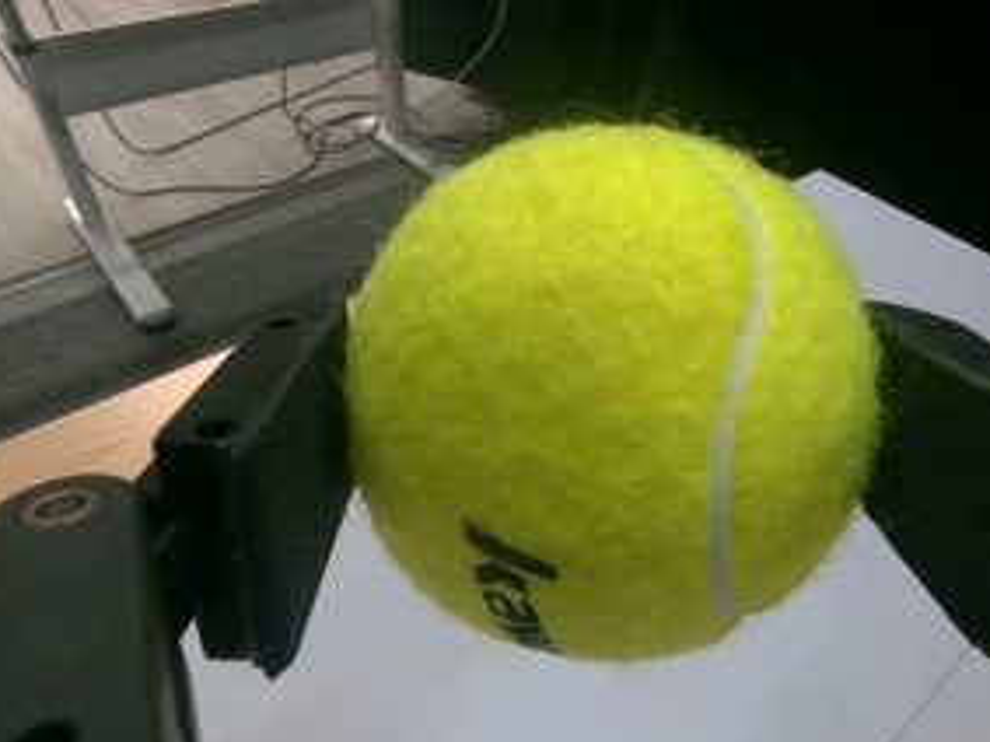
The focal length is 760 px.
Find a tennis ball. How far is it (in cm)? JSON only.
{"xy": [610, 344], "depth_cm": 7.9}
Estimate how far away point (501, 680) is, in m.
0.307
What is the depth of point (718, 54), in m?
1.547
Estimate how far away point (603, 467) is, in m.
0.082
